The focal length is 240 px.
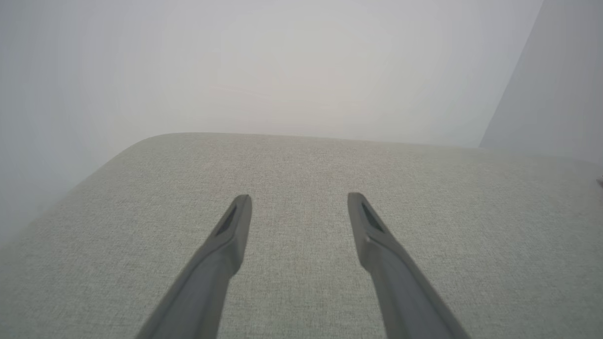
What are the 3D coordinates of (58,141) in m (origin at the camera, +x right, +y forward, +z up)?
(-0.788, 0.755, 0.090)

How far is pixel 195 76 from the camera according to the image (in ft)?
2.161

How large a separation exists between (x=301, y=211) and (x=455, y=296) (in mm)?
178

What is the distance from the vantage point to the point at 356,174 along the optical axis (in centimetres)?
36.9

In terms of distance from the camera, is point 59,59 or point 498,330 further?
point 59,59

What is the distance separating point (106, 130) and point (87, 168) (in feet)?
0.603

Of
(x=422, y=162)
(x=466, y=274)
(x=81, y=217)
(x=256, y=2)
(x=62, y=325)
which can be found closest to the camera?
(x=62, y=325)

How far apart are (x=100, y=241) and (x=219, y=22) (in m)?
0.553

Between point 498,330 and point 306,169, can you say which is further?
point 306,169

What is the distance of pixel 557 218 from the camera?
0.998 feet

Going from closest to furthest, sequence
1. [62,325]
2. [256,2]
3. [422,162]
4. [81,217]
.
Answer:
[62,325] < [81,217] < [422,162] < [256,2]

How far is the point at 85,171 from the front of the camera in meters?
0.804

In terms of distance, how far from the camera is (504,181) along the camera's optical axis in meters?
0.375

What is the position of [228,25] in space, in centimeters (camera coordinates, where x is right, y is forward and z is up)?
(-17.8, 59.7, 35.3)

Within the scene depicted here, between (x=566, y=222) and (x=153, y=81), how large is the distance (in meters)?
0.898

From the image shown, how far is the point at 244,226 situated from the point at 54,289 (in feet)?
0.827

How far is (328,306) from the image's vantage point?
20.8 centimetres

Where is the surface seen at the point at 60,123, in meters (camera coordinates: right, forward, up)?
(-0.745, 0.725, 0.145)

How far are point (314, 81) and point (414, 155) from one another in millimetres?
355

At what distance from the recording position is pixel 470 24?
0.587 m

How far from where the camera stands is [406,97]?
0.683m

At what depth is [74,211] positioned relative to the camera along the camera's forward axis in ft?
0.991

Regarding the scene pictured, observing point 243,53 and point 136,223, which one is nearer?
point 136,223
